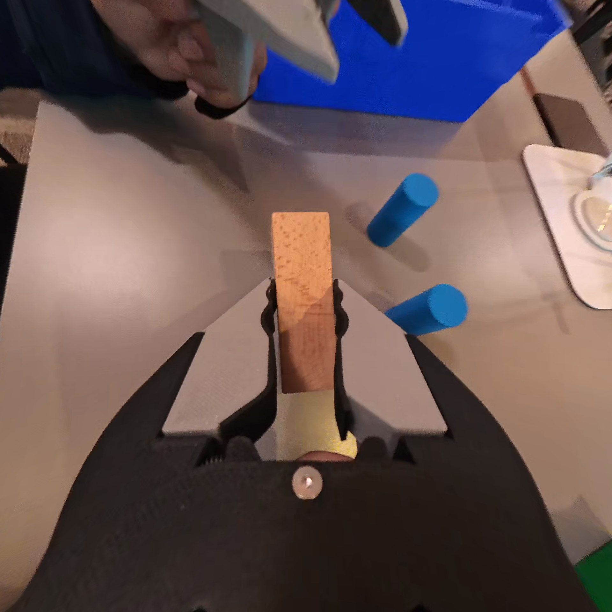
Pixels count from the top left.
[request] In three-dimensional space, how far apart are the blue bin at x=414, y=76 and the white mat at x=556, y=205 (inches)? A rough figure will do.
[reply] approx. 9 inches
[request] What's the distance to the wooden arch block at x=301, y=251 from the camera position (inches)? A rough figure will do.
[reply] approx. 5 inches
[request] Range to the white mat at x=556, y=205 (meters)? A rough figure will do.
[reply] approx. 0.32 meters
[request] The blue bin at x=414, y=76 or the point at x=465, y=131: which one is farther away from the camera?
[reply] the point at x=465, y=131
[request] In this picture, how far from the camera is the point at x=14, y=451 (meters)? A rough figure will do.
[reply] approx. 0.15 meters
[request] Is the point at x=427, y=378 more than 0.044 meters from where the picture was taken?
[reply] yep
